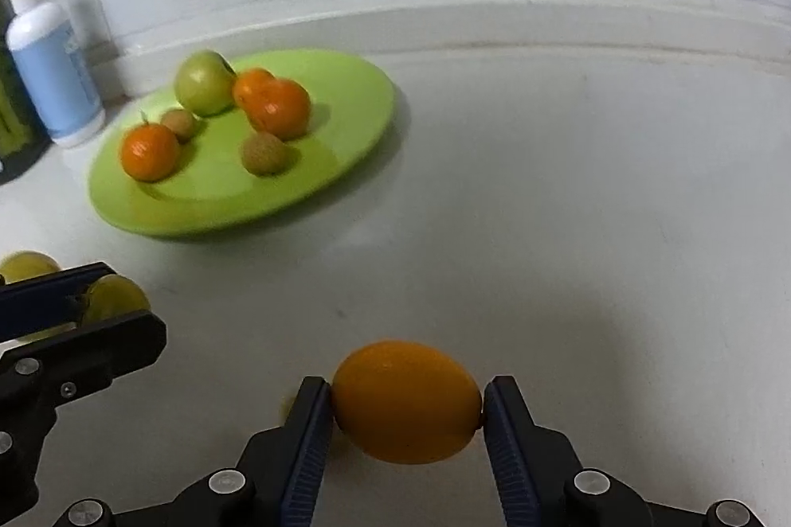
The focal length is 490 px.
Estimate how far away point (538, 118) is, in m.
0.318
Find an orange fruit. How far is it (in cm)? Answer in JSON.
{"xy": [409, 403], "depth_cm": 11.0}
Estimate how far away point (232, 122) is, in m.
0.338
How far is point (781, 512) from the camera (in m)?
0.130
